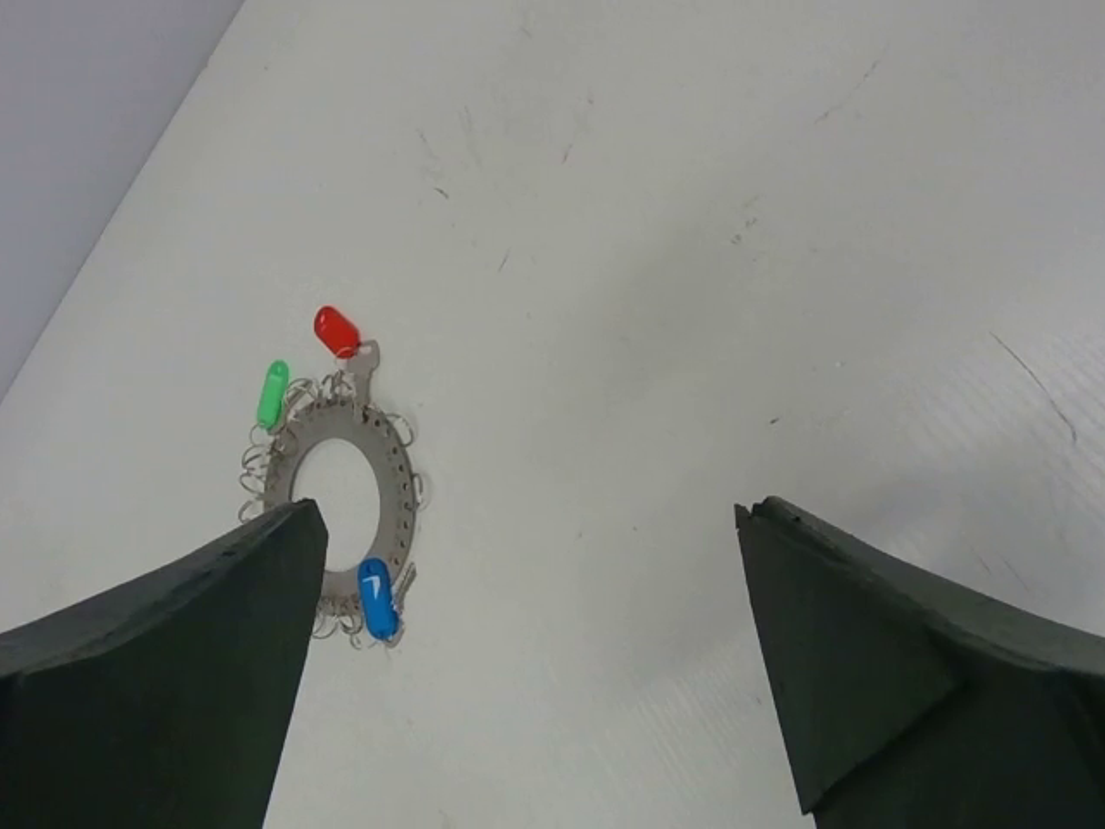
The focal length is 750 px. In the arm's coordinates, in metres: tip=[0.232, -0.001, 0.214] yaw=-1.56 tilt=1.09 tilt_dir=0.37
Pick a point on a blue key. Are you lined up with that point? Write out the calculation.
Blue key: at (373, 574)
Going straight down, the gripper lands at: (802, 498)
Offset right in the picture ~ -0.253 m
Offset up in the picture ~ -0.045 m
Picture right, in the arm's axes = (cos(yaw), sin(yaw)) = (cos(-1.56), sin(-1.56)) = (0.011, -1.000)
Picture up, in the arm's axes = (-sin(yaw), cos(yaw)) = (1.000, 0.011)
Move = offset right * picture right + offset up * picture up = -0.253 * (0.011, -1.000) + (-0.045) * (1.000, 0.011) = (-0.048, 0.253) m
Target = tip + move = (0.232, -0.001) + (-0.048, 0.253) = (0.184, 0.252) m
Distance to move = sqrt((-0.048)**2 + 0.253**2) = 0.258 m
Lined up (within 0.02 m)? 0.258 >= 0.02, so no
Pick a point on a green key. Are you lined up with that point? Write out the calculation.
Green key: at (277, 379)
Going straight down, the gripper lands at: (802, 498)
Offset right in the picture ~ -0.350 m
Offset up in the picture ~ 0.083 m
Picture right, in the arm's axes = (cos(yaw), sin(yaw)) = (cos(-1.56), sin(-1.56)) = (0.011, -1.000)
Picture up, in the arm's axes = (-sin(yaw), cos(yaw)) = (1.000, 0.011)
Move = offset right * picture right + offset up * picture up = -0.350 * (0.011, -1.000) + 0.083 * (1.000, 0.011) = (0.079, 0.351) m
Target = tip + move = (0.232, -0.001) + (0.079, 0.351) = (0.311, 0.350) m
Distance to move = sqrt(0.079**2 + 0.351**2) = 0.360 m
Lined up (within 0.02 m)? 0.360 >= 0.02, so no
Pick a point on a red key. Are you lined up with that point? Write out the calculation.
Red key: at (337, 332)
Going straight down, the gripper lands at: (802, 498)
Offset right in the picture ~ -0.288 m
Offset up in the picture ~ 0.107 m
Picture right, in the arm's axes = (cos(yaw), sin(yaw)) = (cos(-1.56), sin(-1.56)) = (0.011, -1.000)
Picture up, in the arm's axes = (-sin(yaw), cos(yaw)) = (1.000, 0.011)
Move = offset right * picture right + offset up * picture up = -0.288 * (0.011, -1.000) + 0.107 * (1.000, 0.011) = (0.104, 0.289) m
Target = tip + move = (0.232, -0.001) + (0.104, 0.289) = (0.336, 0.288) m
Distance to move = sqrt(0.104**2 + 0.289**2) = 0.307 m
Lined up (within 0.02 m)? 0.307 >= 0.02, so no
